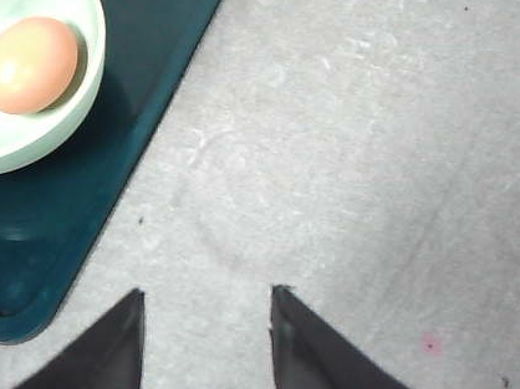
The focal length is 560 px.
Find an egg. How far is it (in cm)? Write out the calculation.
Pixel: (27, 70)
Endpoints: (0, 35), (60, 95)
Size in pixels = sqrt((60 - 0)^2 + (95 - 35)^2) = 85 px
Actual size ≈ 4.4 cm
Depth = focal length * actual size / size in pixels = 560 * 4.4 / 85 = 29.0 cm
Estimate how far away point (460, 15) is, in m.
0.348
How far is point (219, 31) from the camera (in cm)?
34.8
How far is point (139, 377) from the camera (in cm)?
11.4
